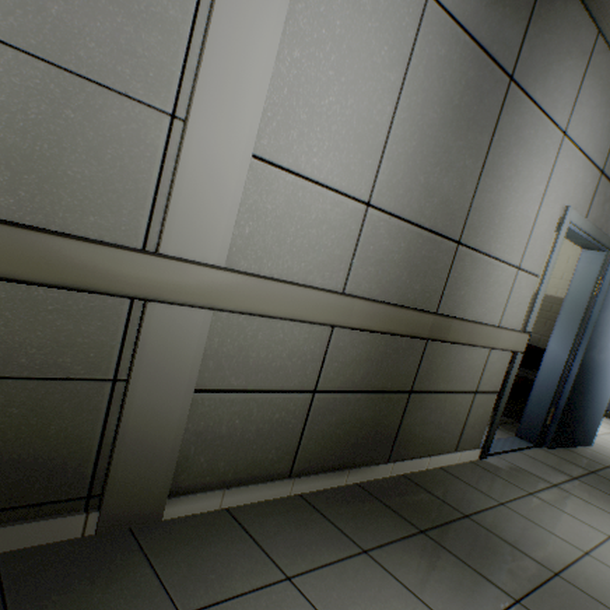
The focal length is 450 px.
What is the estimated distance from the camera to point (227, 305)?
5.96ft

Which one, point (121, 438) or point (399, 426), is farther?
point (399, 426)

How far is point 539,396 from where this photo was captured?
495 cm

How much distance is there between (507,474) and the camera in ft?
12.6

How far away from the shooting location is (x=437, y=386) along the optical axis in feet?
10.7

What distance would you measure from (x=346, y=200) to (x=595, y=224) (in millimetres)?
3245

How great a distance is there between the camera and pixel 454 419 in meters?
3.56

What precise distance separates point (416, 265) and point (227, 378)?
135 centimetres

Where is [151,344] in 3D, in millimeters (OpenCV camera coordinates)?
(-589, 153, 1647)

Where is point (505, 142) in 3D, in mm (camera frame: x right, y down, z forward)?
(1239, -1022, 3016)

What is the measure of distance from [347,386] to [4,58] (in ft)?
6.93

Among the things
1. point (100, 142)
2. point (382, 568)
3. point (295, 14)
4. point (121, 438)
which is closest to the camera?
point (100, 142)

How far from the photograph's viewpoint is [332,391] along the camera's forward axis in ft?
8.18

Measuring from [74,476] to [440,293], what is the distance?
7.58 ft

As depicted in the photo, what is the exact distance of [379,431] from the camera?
2.92 meters

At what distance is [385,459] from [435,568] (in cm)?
88

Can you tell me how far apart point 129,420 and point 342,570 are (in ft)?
3.74

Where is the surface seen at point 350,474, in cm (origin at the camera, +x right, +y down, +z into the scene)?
(26, 105, 279)

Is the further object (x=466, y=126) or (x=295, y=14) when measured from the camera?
(x=466, y=126)

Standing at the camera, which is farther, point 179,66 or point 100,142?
point 179,66

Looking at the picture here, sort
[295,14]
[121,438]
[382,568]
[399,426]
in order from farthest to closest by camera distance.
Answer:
[399,426] → [382,568] → [295,14] → [121,438]

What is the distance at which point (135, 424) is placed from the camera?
1.68 metres

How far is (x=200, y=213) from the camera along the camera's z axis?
165 cm
